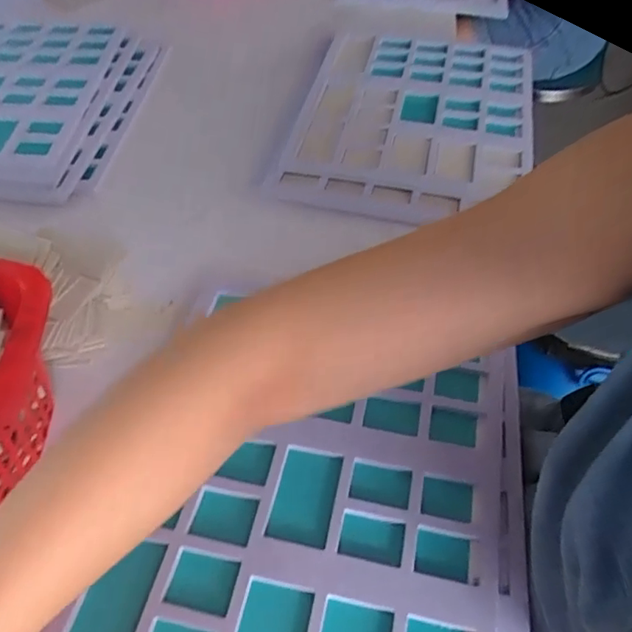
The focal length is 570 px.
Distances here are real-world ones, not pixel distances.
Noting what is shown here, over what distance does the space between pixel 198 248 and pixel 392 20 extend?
1.955 feet

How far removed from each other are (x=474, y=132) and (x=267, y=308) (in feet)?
2.16

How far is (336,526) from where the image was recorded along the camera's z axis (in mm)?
502

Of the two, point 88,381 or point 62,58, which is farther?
point 62,58

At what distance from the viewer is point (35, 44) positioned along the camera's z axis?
96.5 cm

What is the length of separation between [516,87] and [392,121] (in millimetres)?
235

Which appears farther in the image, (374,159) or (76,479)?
(374,159)

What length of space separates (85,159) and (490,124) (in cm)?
59.9

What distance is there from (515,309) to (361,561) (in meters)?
0.30

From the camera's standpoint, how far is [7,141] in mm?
872

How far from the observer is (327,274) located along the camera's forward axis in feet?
0.95

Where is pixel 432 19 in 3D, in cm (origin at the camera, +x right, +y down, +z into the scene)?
(22.0, -55.8, 107.5)

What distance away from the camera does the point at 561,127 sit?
1.40m

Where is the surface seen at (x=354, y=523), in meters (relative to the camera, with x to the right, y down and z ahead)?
(0.034, 0.183, 0.504)

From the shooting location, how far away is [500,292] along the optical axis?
0.892 ft

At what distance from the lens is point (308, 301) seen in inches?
11.21

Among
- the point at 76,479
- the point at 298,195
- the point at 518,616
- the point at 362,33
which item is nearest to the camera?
the point at 76,479

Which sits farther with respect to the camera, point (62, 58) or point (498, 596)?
point (62, 58)

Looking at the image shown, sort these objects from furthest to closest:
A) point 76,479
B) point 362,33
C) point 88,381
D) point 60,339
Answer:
point 362,33
point 88,381
point 60,339
point 76,479

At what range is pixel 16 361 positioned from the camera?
431 millimetres

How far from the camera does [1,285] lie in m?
0.47

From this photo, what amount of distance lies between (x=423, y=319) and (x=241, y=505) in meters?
0.31

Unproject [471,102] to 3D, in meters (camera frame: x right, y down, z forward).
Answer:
(0.243, -0.334, 0.894)
